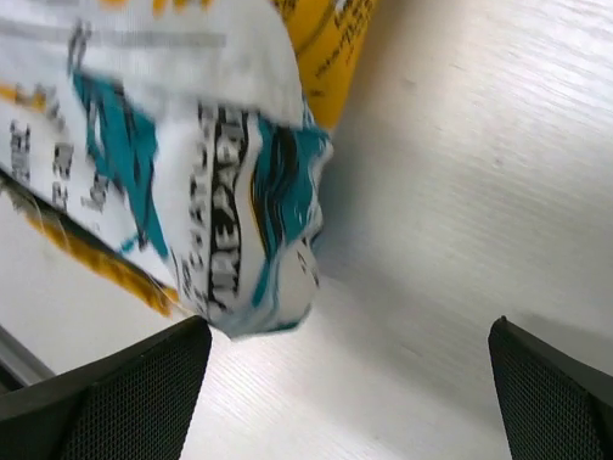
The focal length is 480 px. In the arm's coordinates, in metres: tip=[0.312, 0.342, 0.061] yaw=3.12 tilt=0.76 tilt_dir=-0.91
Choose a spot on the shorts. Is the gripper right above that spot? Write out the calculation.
Shorts: pixel (197, 160)
Spot straight below the gripper: (412, 287)
Offset right in the picture: about -0.013 m
Offset up in the picture: about 0.054 m
Picture right, in the arm's axes = (cos(yaw), sin(yaw)) = (cos(3.12), sin(3.12)) = (-1.000, 0.022)
Picture up, in the arm's axes = (-sin(yaw), cos(yaw)) = (-0.022, -1.000)
Move = offset right * picture right + offset up * picture up = -0.013 * (-1.000, 0.022) + 0.054 * (-0.022, -1.000) = (0.012, -0.054) m
Goal = tip + move = (0.312, 0.342) + (0.012, -0.054) = (0.324, 0.288) m
Distance to move = sqrt(0.012^2 + (-0.054)^2) = 0.055 m
Lined up (within 0.02 m)? 0.055 >= 0.02, so no
